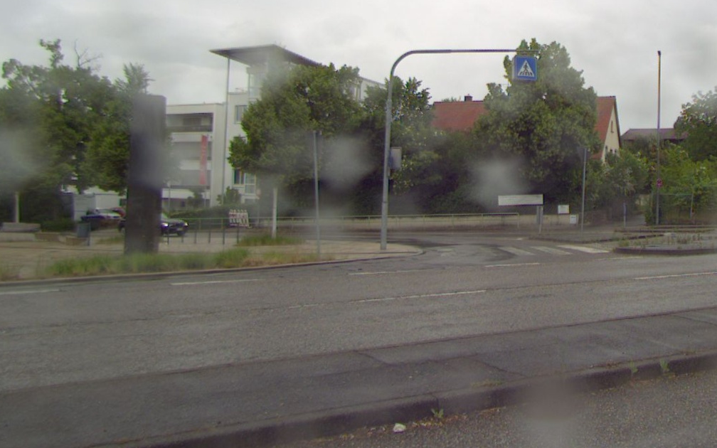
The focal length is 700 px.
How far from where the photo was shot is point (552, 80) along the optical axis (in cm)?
4118

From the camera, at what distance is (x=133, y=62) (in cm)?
3371

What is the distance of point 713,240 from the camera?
17.0m

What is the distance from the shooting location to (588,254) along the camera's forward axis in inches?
587

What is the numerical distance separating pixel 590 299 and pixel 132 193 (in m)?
18.0

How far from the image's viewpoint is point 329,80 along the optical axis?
1937 inches

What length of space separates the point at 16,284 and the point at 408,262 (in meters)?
6.47

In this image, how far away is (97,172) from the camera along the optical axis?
108 ft

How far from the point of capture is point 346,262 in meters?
14.7

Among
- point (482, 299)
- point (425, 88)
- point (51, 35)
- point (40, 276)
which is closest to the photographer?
point (482, 299)

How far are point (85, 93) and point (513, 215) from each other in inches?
1473

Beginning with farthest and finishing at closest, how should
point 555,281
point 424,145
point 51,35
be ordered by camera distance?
1. point 51,35
2. point 424,145
3. point 555,281

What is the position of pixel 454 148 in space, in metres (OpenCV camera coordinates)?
(6.51, -4.86, 46.53)

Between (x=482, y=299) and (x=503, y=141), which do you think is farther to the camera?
(x=503, y=141)

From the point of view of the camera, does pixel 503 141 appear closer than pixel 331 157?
Yes

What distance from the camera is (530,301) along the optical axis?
28.1 feet

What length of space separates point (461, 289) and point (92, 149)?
26793mm

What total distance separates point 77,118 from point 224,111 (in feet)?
61.6

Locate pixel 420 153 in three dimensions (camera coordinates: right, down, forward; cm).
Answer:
(421, -455, 4713)

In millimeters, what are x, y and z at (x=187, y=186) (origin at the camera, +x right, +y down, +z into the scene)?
(-18630, -4122, 82062)

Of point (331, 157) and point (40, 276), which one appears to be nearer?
point (40, 276)

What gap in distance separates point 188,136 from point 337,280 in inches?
2927

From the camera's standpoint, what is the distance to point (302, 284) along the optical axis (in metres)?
10.8
